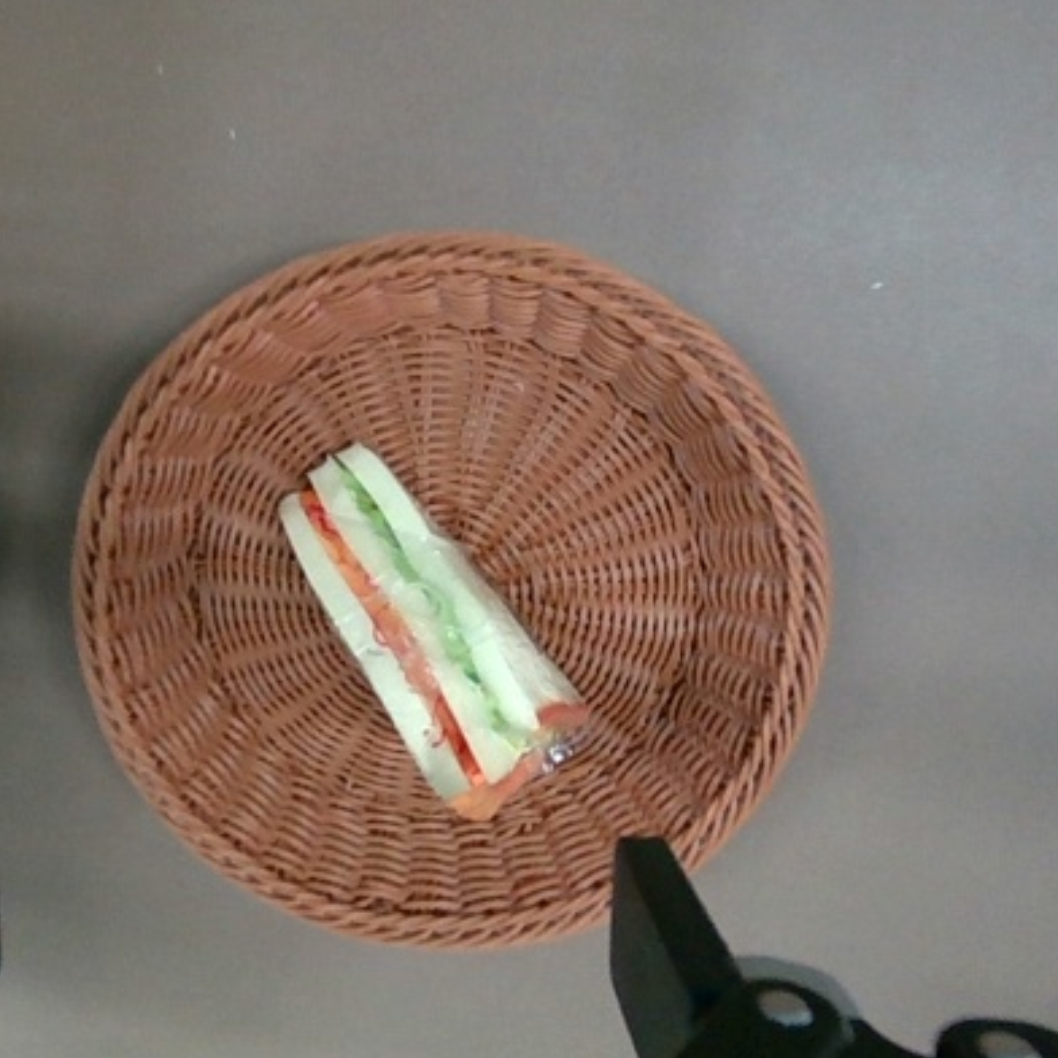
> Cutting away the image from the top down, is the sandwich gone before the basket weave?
no
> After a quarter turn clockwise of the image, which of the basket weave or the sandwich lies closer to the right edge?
the basket weave
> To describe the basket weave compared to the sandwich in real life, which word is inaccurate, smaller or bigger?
smaller
